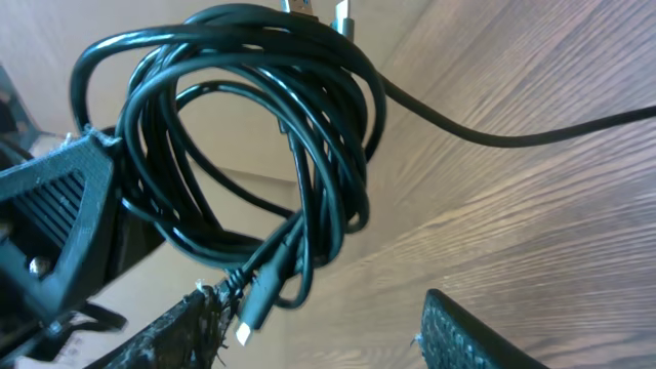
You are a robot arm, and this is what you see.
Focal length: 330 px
Query: Which of pixel (396,232) or pixel (166,222) is the shorter distance from the camera?
Result: Pixel (166,222)
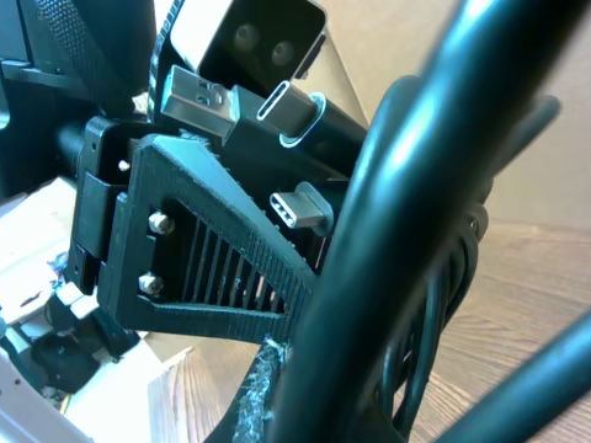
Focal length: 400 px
Query: Which of pixel (76,83) or pixel (307,134) is the shorter distance from the camera?
Result: Pixel (307,134)
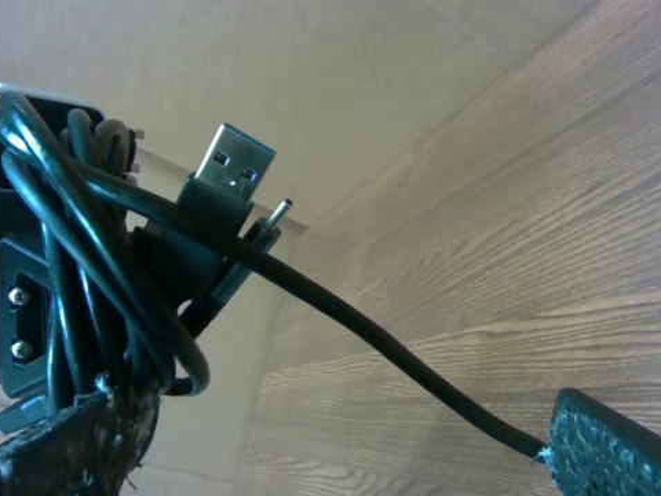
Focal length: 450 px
Query: Which of pixel (463,26) or pixel (368,295) is the shorter distance from the camera?
Result: Pixel (463,26)
